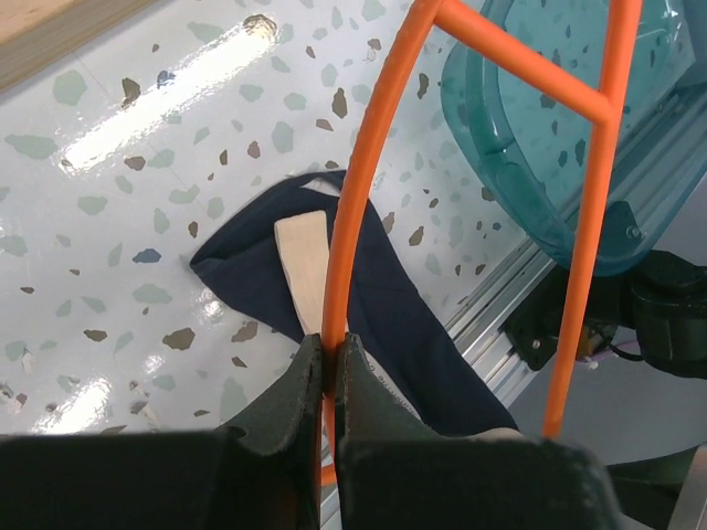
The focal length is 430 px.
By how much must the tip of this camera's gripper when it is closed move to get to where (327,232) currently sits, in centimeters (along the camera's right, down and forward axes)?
(-1.6, -5.1, 16.6)

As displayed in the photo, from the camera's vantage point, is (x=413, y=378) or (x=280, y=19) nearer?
(x=280, y=19)

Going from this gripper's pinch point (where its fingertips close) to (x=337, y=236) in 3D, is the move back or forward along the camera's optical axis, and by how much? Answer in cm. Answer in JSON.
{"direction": "back", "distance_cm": 3.2}

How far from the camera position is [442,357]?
340 millimetres

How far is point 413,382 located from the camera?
0.34m

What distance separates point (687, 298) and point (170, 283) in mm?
371

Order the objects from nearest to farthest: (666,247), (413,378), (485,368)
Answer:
1. (413,378)
2. (485,368)
3. (666,247)

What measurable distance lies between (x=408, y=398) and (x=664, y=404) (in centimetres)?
42.6

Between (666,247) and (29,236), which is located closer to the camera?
(29,236)

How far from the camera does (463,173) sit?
0.37 m

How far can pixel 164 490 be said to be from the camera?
0.03 m

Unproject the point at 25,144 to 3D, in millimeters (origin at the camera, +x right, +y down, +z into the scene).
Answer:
(-183, -68, 233)

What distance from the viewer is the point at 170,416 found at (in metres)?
0.29

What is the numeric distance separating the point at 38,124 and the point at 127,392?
167mm

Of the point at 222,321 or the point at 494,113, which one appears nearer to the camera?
the point at 494,113

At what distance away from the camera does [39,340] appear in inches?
9.83

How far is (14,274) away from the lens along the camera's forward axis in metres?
0.24

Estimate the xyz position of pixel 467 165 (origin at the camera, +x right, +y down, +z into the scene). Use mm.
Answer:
(92, -88, 368)

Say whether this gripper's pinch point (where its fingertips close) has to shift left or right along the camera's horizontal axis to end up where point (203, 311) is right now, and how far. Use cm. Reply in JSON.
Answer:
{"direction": "left", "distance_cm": 9.7}

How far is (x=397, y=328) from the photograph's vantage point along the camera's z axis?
0.34m

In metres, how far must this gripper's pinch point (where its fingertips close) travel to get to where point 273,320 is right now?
0.16

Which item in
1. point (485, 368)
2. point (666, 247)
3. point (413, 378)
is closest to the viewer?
point (413, 378)

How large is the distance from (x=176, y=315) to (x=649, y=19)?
53.1 centimetres

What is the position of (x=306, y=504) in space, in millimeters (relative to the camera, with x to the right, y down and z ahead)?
(-8, 33, 60)

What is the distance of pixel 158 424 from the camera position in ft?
0.94

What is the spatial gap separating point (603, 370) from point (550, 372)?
0.09 meters

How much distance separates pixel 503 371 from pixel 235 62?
0.35 metres
